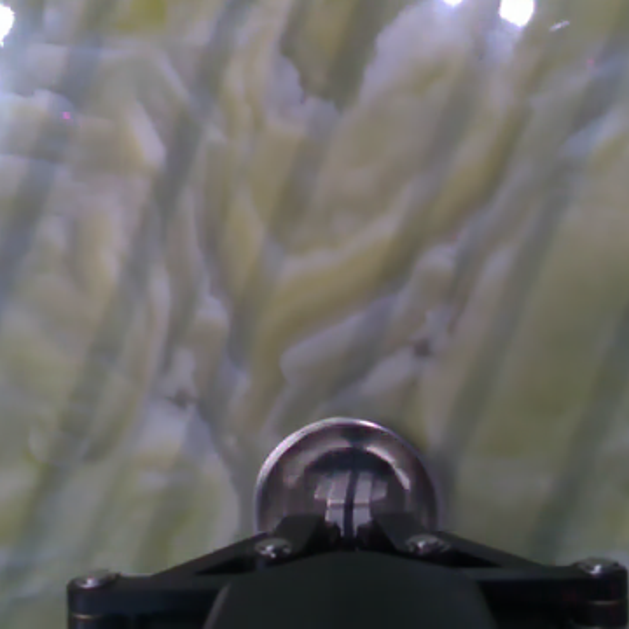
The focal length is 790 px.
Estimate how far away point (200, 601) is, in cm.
11.4
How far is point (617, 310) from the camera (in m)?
0.259
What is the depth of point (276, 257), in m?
0.259
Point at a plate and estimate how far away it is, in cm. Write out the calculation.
Location: (346, 476)
Edges: (257, 478), (430, 478)
Span in pixels = 430 - 257 = 173 px
True span ≈ 5.7 cm
Distance from the camera = focal length · true span / span in pixels = 790 · 5.7 / 173 = 26.0 cm
